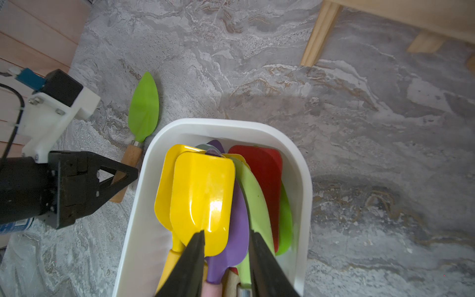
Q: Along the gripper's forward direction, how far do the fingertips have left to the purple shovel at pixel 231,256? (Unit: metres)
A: 0.020
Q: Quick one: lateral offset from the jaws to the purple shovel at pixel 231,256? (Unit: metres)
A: 0.002 to the right
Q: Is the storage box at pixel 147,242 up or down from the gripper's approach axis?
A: down
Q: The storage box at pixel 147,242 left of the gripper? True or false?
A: true
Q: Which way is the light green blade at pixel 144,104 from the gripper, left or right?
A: left
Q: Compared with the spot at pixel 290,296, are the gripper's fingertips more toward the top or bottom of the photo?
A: top
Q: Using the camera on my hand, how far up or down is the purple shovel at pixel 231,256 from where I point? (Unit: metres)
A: 0.046 down
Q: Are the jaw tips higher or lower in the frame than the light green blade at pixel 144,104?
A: lower
